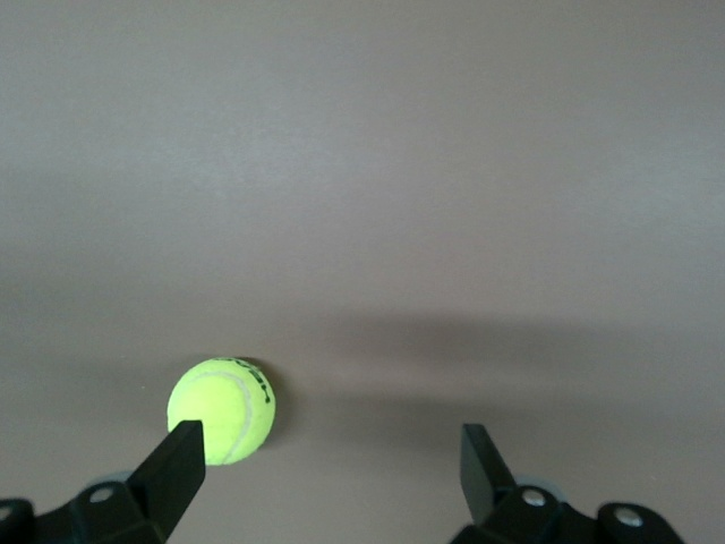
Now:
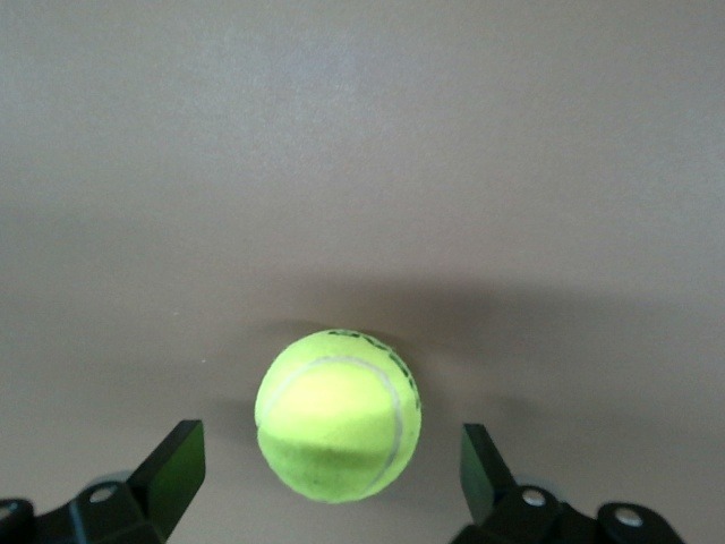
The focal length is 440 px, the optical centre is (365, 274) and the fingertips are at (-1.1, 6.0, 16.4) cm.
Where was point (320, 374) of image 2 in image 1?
[200, 383]
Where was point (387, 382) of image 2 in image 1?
[243, 386]
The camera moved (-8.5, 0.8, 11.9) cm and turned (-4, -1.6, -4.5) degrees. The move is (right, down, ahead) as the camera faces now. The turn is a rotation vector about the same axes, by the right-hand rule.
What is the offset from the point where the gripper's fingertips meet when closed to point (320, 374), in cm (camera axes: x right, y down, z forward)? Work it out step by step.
In image 1: (200, 383)
Lens distortion: small
Without the rotation = (200, 383) rotated by (4, 1.6, 4.5) degrees = (209, 338)
Parallax in x = 209 - 320 = -111 px
Pixels from centre = 209 - 365 = -156 px
Depth = (focal length × move right - pixels from centre × move ahead) / parallax = (440 × (-8.5) - (-156) × 11.9) / (-111) = (-3740 - (-1856.4)) / (-111) = -1883.6 / (-111) = 17.0 cm
Right of the camera = (x - centre x) × depth / focal length = (320 - 365) × 17.0 / 440 = -1.7 cm
Down from the camera = (y - centre y) × depth / focal length = (374 - 274) × 17.0 / 440 = 3.9 cm
From the fingertips = (right, down, depth) - fingertips = (-1.7, 3.9, 17.0) - (-1.1, 6.0, 16.4) = (-0.6, -2.1, 0.6) cm
Is that point where the fingertips would close? no
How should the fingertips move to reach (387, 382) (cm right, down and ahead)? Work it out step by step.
In image 1: (243, 386)
Lens distortion: small
Without the rotation = (243, 386) rotated by (4, 1.6, 4.5) degrees = (251, 344)
Parallax in x = 251 - 387 = -136 px
Pixels from centre = 251 - 365 = -114 px
Depth = (focal length × move right - pixels from centre × move ahead) / parallax = (440 × (-8.5) - (-114) × 11.9) / (-136) = (-3740 - (-1356.6)) / (-136) = -2383.4 / (-136) = 17.5 cm
Right of the camera = (x - centre x) × depth / focal length = (387 - 365) × 17.5 / 440 = 0.9 cm
Down from the camera = (y - centre y) × depth / focal length = (382 - 274) × 17.5 / 440 = 4.3 cm
From the fingertips = (right, down, depth) - fingertips = (0.9, 4.3, 17.5) - (-1.1, 6.0, 16.4) = (2.0, -1.7, 1.1) cm
Is that point where the fingertips would close? maybe
